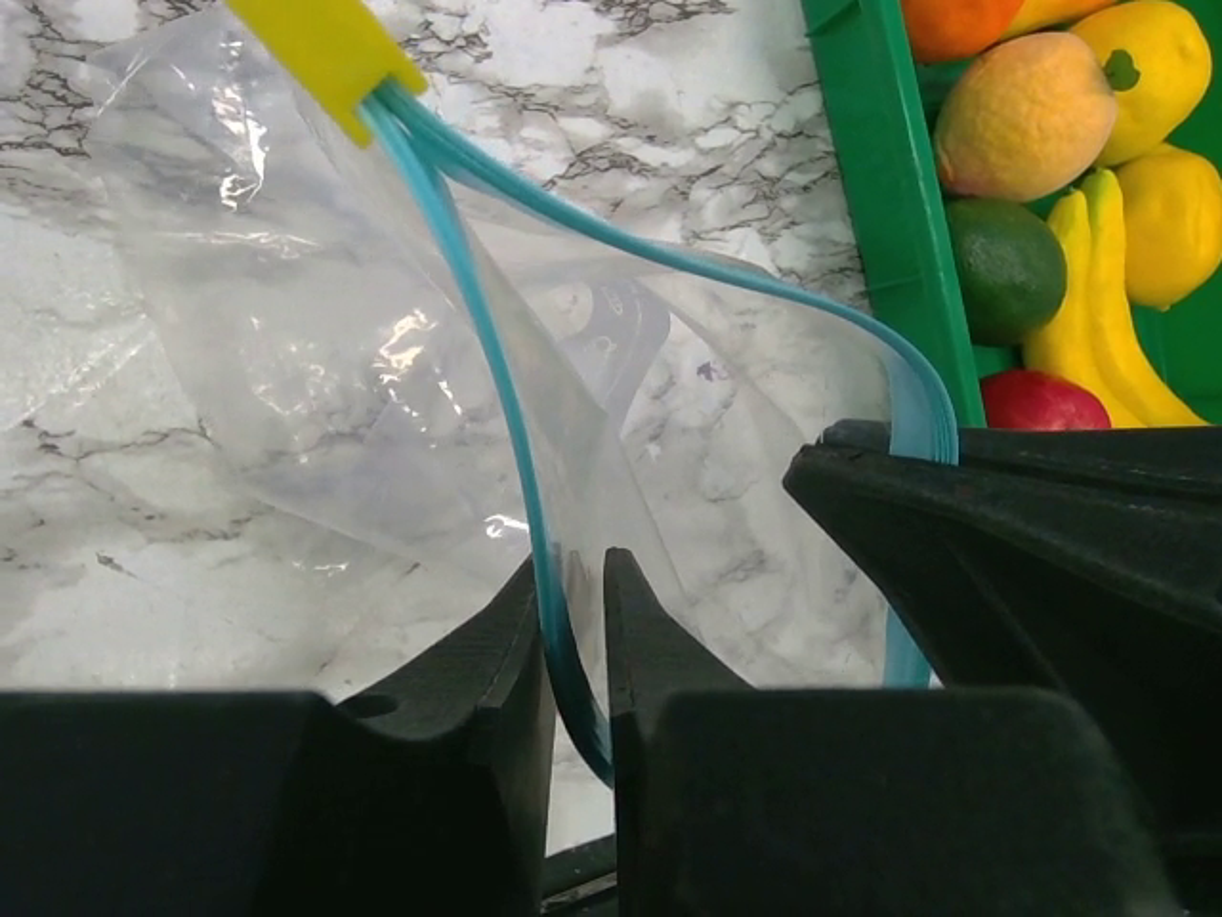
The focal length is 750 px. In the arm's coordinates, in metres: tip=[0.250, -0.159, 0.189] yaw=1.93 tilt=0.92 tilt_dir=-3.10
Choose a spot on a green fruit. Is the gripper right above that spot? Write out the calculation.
Green fruit: at (1007, 253)
Where the gripper would land: (439, 507)
Offset right in the picture ≈ 0.246 m
Offset up in the picture ≈ 0.114 m
Picture right, in the arm's axes = (cos(yaw), sin(yaw)) = (cos(1.93), sin(1.93)) = (-0.352, 0.936)
Picture up, in the arm's axes = (-sin(yaw), cos(yaw)) = (-0.936, -0.352)
Move = offset right · picture right + offset up · picture up = 0.246 · (-0.352, 0.936) + 0.114 · (-0.936, -0.352) = (-0.193, 0.190) m
Target = tip + move = (0.250, -0.159) + (-0.193, 0.190) = (0.057, 0.031) m
Length of the move = √((-0.193)² + 0.190²) = 0.271 m
Lined up (within 0.02 m)? 0.271 ≥ 0.02, so no
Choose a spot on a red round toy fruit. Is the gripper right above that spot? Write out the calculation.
Red round toy fruit: at (1024, 400)
Where the gripper would land: (439, 507)
Offset right in the picture ≈ 0.263 m
Offset up in the picture ≈ 0.047 m
Picture right, in the arm's axes = (cos(yaw), sin(yaw)) = (cos(1.93), sin(1.93)) = (-0.352, 0.936)
Picture up, in the arm's axes = (-sin(yaw), cos(yaw)) = (-0.936, -0.352)
Move = offset right · picture right + offset up · picture up = 0.263 · (-0.352, 0.936) + 0.047 · (-0.936, -0.352) = (-0.137, 0.230) m
Target = tip + move = (0.250, -0.159) + (-0.137, 0.230) = (0.113, 0.071) m
Length of the move = √((-0.137)² + 0.230²) = 0.268 m
Lined up (within 0.02 m)? 0.268 ≥ 0.02, so no
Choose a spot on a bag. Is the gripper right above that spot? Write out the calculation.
Bag: at (388, 344)
Where the gripper would land: (439, 507)
Offset right in the picture ≈ -0.020 m
Offset up in the picture ≈ 0.065 m
Picture right, in the arm's axes = (cos(yaw), sin(yaw)) = (cos(1.93), sin(1.93)) = (-0.352, 0.936)
Picture up, in the arm's axes = (-sin(yaw), cos(yaw)) = (-0.936, -0.352)
Move = offset right · picture right + offset up · picture up = -0.020 · (-0.352, 0.936) + 0.065 · (-0.936, -0.352) = (-0.054, -0.042) m
Target = tip + move = (0.250, -0.159) + (-0.054, -0.042) = (0.196, -0.201) m
Length of the move = √((-0.054)² + (-0.042)²) = 0.068 m
Lined up (within 0.02 m)? 0.068 ≥ 0.02, so no
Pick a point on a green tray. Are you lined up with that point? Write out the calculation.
Green tray: at (881, 96)
Where the gripper would land: (439, 507)
Offset right in the picture ≈ 0.181 m
Offset up in the picture ≈ 0.178 m
Picture right, in the arm's axes = (cos(yaw), sin(yaw)) = (cos(1.93), sin(1.93)) = (-0.352, 0.936)
Picture up, in the arm's axes = (-sin(yaw), cos(yaw)) = (-0.936, -0.352)
Move = offset right · picture right + offset up · picture up = 0.181 · (-0.352, 0.936) + 0.178 · (-0.936, -0.352) = (-0.230, 0.107) m
Target = tip + move = (0.250, -0.159) + (-0.230, 0.107) = (0.020, -0.052) m
Length of the move = √((-0.230)² + 0.107²) = 0.254 m
Lined up (within 0.02 m)? 0.254 ≥ 0.02, so no
